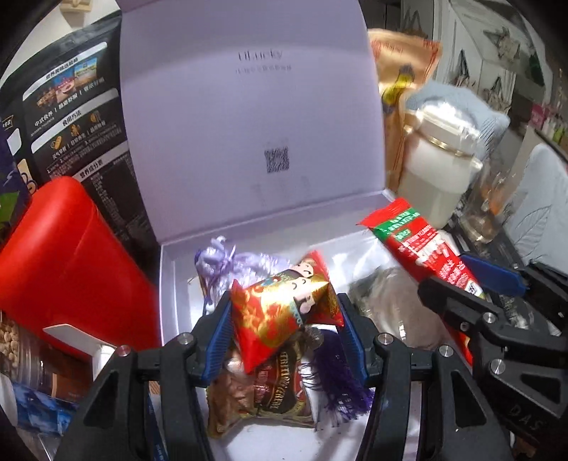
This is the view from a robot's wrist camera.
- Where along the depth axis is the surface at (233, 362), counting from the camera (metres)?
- 0.103 metres
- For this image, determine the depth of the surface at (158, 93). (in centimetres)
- 11.3 centimetres
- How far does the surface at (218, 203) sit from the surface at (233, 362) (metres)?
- 0.117 metres
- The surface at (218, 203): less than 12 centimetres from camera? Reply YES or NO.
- NO
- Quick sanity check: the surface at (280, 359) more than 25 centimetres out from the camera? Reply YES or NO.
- NO
